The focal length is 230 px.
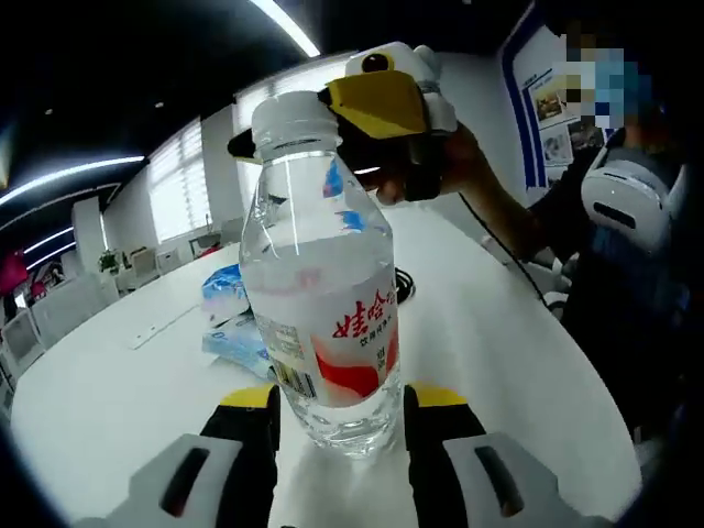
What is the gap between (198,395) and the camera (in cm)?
16.6

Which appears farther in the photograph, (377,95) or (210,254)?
(210,254)

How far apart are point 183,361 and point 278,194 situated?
264 mm

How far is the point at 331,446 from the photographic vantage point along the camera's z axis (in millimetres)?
98

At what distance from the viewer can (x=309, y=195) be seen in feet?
0.223

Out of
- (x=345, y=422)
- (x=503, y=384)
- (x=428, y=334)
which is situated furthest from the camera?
(x=428, y=334)

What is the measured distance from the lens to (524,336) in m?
0.178

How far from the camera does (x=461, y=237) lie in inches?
22.92

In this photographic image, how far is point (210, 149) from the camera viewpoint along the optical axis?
2498 mm

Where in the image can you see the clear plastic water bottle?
(326,319)

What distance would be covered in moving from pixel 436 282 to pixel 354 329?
29.3 centimetres

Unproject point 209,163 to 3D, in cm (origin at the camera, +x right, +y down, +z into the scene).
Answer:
(-197.5, -162.7, 257.7)

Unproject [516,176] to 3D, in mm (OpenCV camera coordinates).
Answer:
(1779, -1086, 1840)

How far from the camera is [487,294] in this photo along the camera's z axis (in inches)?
10.63

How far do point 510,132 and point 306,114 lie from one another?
2.778 metres

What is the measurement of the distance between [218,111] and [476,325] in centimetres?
370.5

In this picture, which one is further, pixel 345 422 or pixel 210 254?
pixel 210 254

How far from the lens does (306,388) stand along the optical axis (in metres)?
0.081
